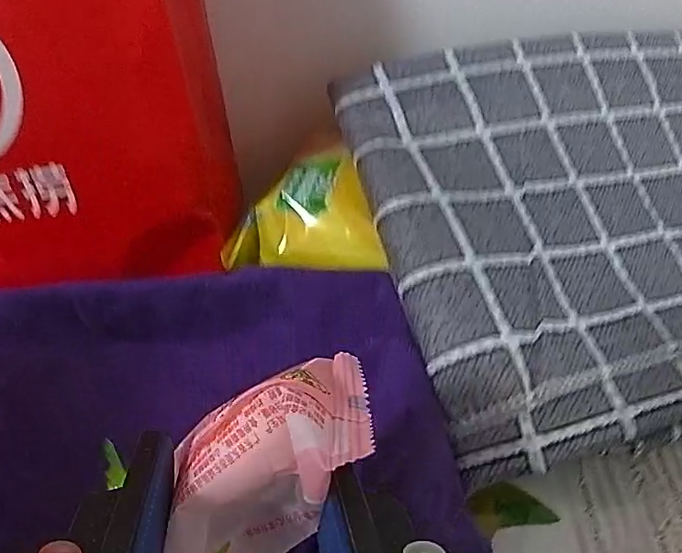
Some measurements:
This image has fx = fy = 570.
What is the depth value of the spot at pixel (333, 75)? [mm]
336
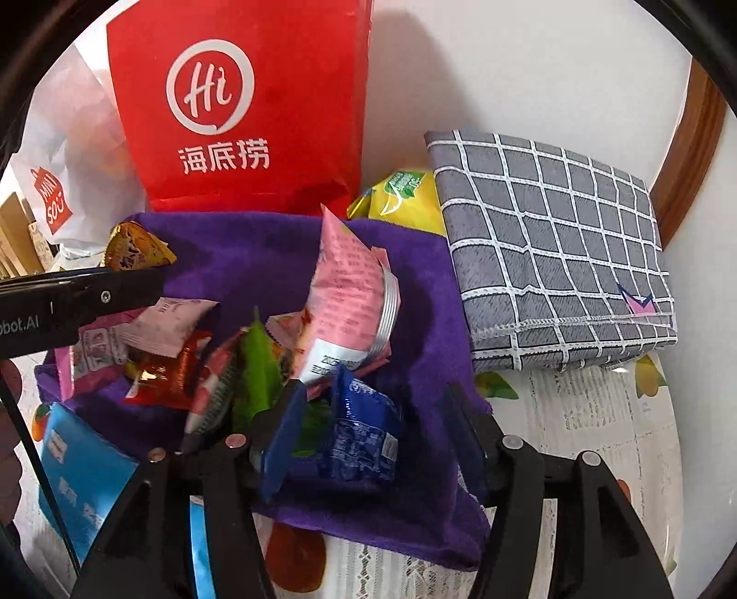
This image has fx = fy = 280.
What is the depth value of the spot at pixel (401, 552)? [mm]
108
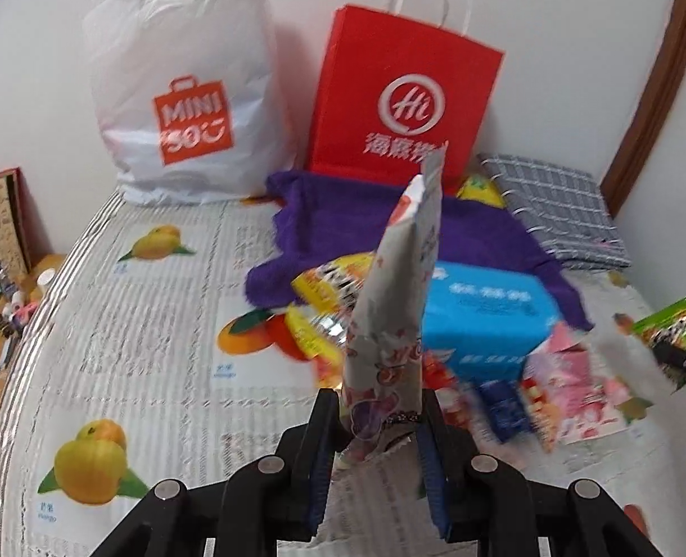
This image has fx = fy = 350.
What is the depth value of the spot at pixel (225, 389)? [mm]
221
